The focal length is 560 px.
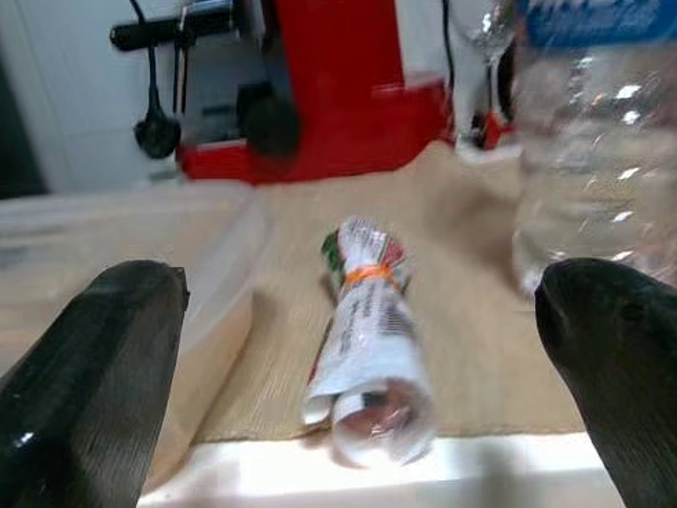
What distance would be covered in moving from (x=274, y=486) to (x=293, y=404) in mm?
31

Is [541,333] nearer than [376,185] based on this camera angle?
Yes

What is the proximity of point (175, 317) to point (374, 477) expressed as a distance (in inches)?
3.84

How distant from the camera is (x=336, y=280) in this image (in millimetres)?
240

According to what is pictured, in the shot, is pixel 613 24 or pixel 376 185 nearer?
pixel 613 24

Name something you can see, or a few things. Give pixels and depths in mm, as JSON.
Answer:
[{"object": "small rolled packet", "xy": [362, 329], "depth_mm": 185}]

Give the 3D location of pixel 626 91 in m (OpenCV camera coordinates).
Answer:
(0.097, -0.055, 0.187)

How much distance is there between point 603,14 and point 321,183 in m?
0.319

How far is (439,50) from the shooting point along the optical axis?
23.42 inches

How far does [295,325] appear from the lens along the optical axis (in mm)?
245

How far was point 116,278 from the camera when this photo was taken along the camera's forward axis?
85mm

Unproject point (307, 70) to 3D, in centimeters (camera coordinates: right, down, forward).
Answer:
(-2.7, -15.8, 47.5)

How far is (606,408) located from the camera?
0.083m

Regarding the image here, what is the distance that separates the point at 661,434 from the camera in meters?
0.070

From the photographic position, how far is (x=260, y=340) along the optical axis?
0.774ft

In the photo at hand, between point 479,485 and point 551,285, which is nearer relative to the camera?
point 551,285

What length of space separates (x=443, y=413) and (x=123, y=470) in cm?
12.5

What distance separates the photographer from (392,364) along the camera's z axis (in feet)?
0.572
